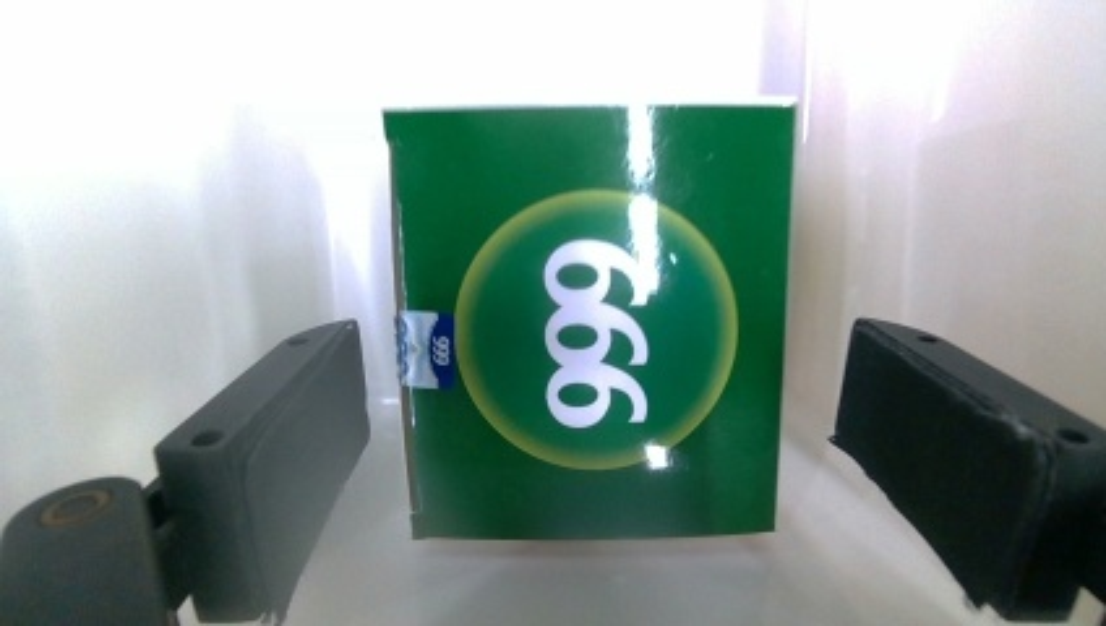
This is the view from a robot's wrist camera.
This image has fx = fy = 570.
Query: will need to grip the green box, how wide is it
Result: about 7.2 centimeters
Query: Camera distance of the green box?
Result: about 10.3 centimeters
